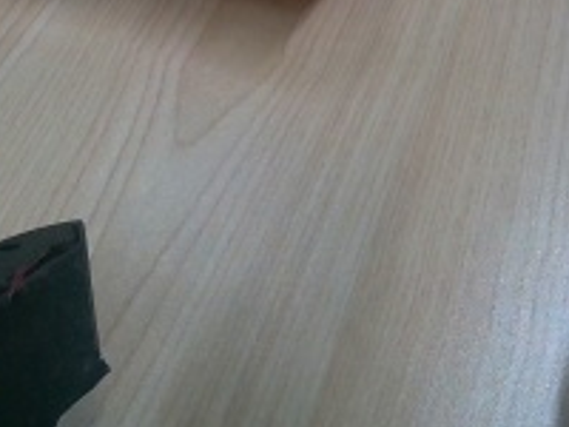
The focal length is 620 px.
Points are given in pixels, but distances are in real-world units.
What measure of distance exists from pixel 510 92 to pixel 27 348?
0.374ft

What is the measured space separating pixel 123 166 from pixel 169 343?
0.04 m

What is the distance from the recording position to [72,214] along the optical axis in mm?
135

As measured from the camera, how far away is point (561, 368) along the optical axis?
0.11m

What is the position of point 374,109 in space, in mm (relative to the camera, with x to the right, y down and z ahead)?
(21, -24, 142)

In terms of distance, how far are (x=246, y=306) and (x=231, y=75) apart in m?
0.06

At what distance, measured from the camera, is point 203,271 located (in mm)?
125

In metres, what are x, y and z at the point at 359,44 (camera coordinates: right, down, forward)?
(0.019, -0.042, 0.153)

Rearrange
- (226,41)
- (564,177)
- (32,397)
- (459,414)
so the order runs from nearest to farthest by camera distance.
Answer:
(32,397) → (459,414) → (564,177) → (226,41)

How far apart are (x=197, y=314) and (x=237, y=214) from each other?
0.02 m

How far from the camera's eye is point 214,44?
0.16 meters

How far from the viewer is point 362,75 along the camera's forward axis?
147 mm

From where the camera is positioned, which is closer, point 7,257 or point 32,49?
point 7,257

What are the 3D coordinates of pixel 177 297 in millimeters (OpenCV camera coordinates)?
(-21, 17, 123)

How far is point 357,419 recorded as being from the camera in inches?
4.21

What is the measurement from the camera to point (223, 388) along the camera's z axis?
4.44 inches

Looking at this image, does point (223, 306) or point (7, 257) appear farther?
point (223, 306)

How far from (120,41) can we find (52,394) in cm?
10.5

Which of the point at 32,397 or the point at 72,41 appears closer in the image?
the point at 32,397

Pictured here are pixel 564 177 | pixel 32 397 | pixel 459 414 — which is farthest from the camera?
pixel 564 177

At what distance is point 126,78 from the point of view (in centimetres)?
15.4

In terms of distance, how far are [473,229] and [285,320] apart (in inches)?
1.66

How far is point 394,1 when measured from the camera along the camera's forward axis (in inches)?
6.27
